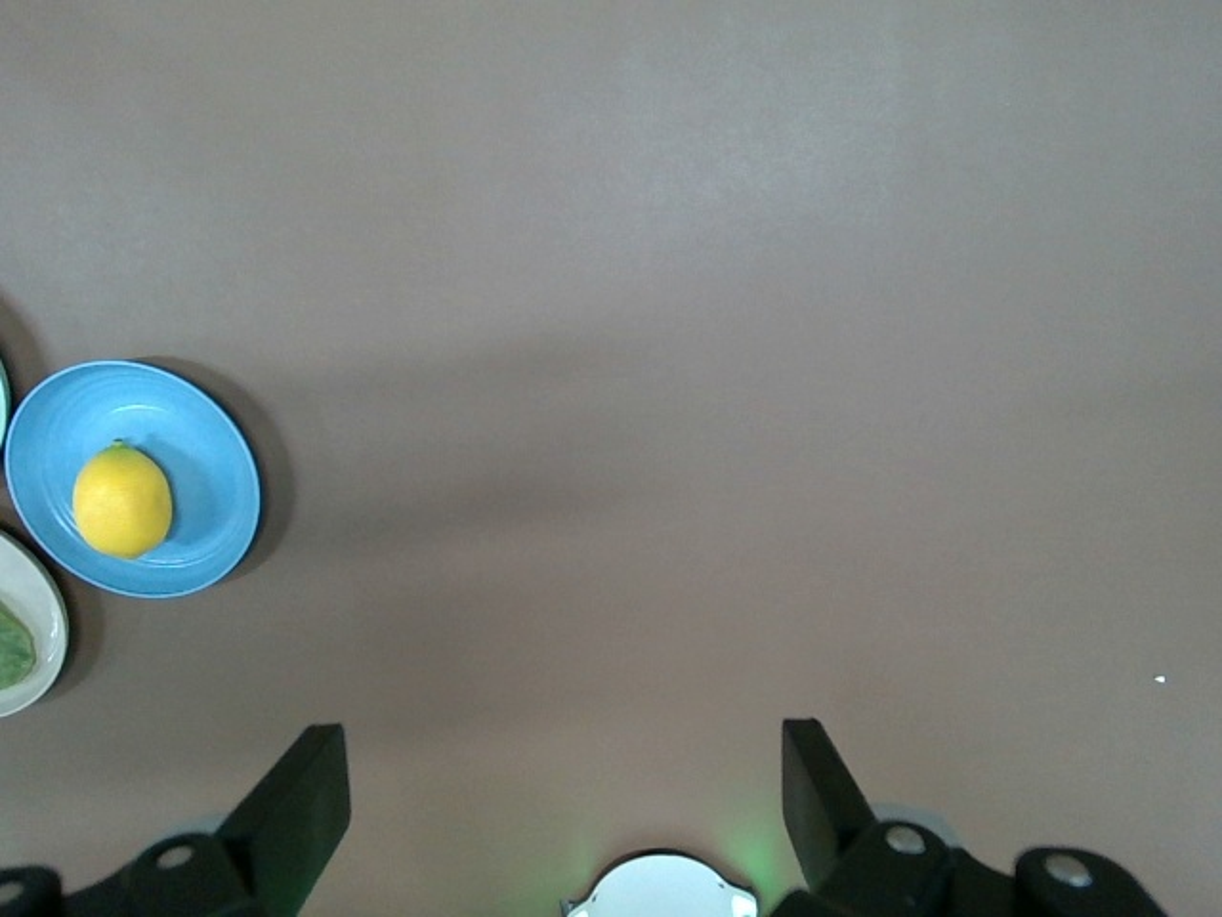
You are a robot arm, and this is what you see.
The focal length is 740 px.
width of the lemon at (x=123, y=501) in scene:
7.6 centimetres
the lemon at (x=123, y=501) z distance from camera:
55.0 centimetres
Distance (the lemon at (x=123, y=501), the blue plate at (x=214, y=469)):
6.8 centimetres
